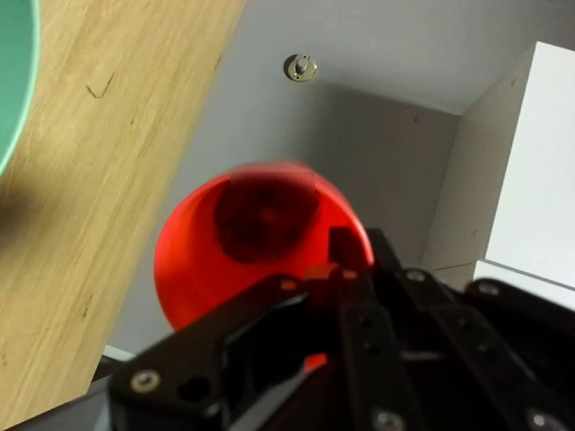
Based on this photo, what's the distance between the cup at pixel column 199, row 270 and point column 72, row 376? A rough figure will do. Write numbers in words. thirty-eight centimetres
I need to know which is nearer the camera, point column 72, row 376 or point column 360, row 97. point column 72, row 376
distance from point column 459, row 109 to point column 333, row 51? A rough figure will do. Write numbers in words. thirty-one centimetres
